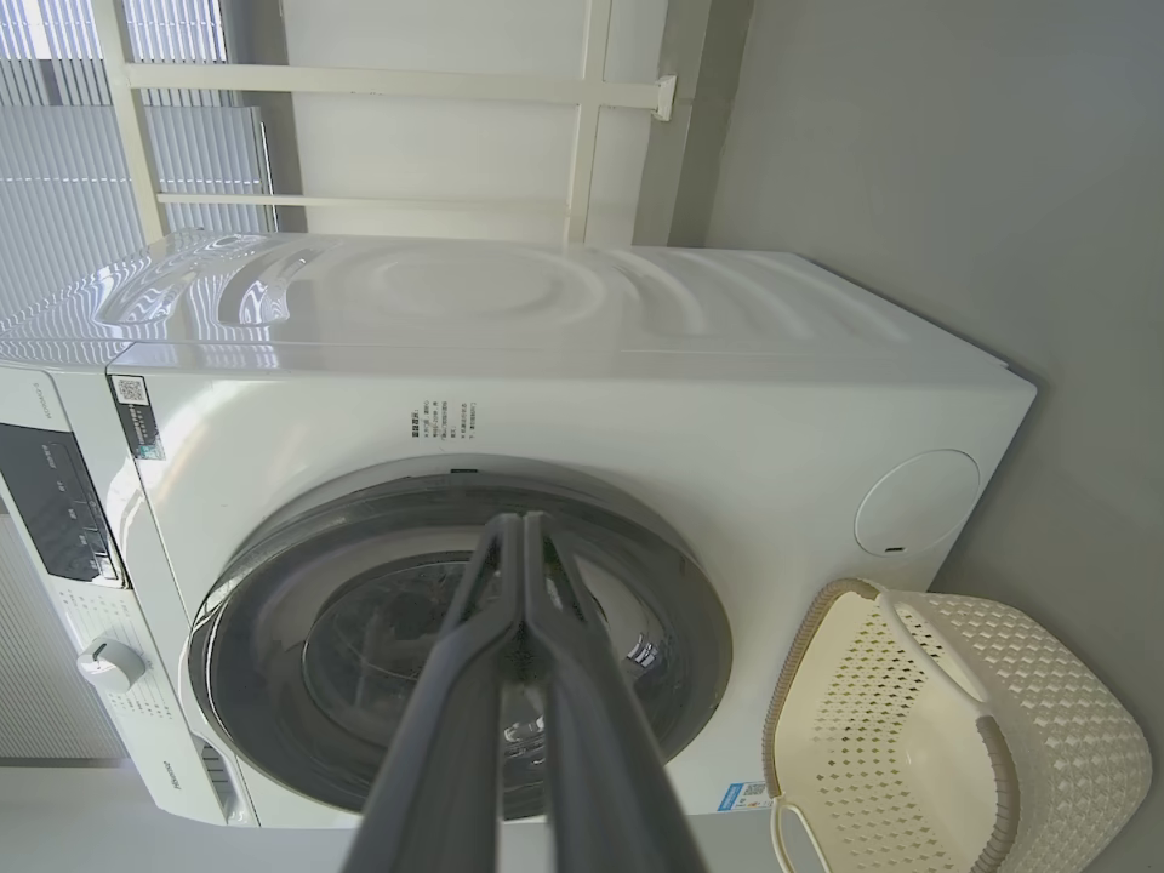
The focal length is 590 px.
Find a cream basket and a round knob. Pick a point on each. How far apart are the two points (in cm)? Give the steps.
Cream basket: at (941, 741), depth ≈ 55.9 cm
Round knob: at (110, 665), depth ≈ 49.6 cm
Gap in the image plane ≈ 76.5 cm
Depth gap = 55.9 - 49.6 = 6.3 cm
Distance = sqrt(gap in the image plane^2 + depth gap^2) = sqrt(76.5^2 + 6.3^2) = 76.8 cm
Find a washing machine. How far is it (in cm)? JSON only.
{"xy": [577, 388], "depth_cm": 40.3}
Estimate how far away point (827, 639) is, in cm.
55.9
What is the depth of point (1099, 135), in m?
0.40
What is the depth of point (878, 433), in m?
0.44
